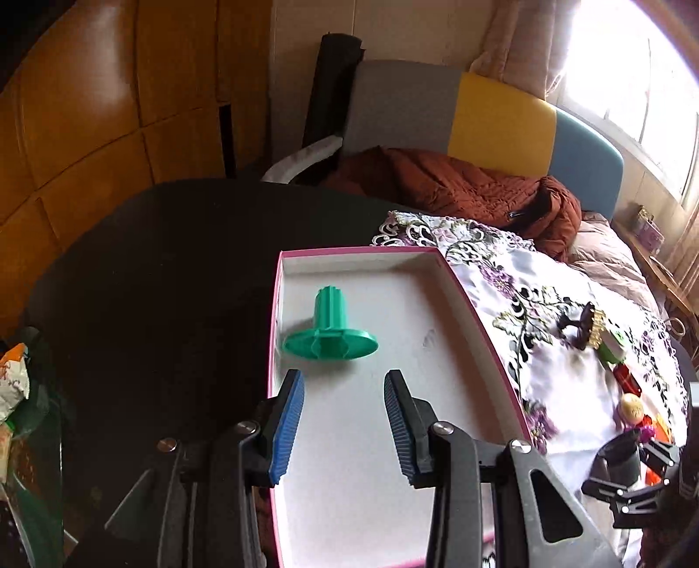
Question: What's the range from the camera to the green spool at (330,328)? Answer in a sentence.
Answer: The camera sees the green spool at (330,328) at a depth of 209 millimetres.

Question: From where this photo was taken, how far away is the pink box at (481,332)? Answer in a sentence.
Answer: In this image, the depth of the pink box at (481,332) is roughly 227 millimetres.

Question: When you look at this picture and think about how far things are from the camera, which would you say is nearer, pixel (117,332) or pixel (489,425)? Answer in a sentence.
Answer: Of pixel (117,332) and pixel (489,425), the lower depth value goes to pixel (489,425).

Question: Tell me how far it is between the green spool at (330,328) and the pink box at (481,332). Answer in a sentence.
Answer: The direct distance between the green spool at (330,328) and the pink box at (481,332) works out to 140 millimetres.

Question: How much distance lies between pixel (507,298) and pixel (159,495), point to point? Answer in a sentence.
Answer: Pixel (507,298) and pixel (159,495) sit about 373 millimetres from each other.

